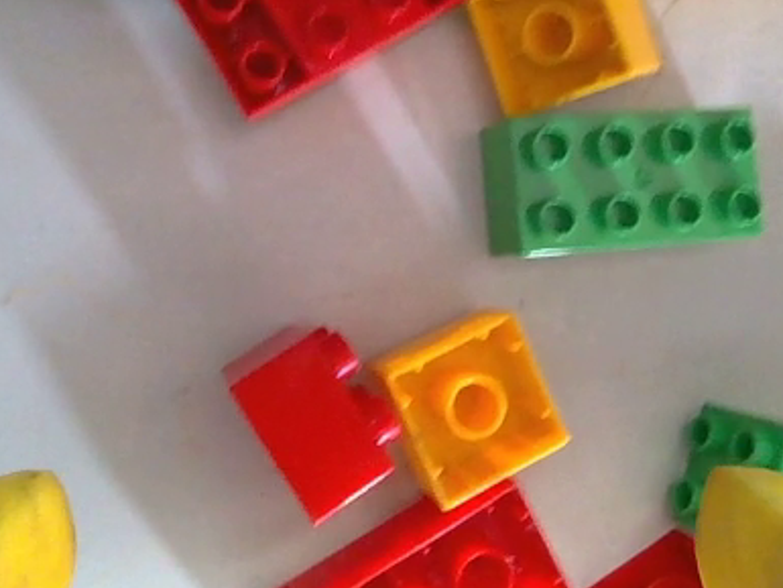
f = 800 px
Input: Is 'go right' good advice for getting the gripper to the green brick @ 576,184, judging by the camera view?
Output: yes
Input: Treated as a south-up map, would the green brick @ 576,184 lie to the south of the yellow brick @ 466,389?
Output: yes
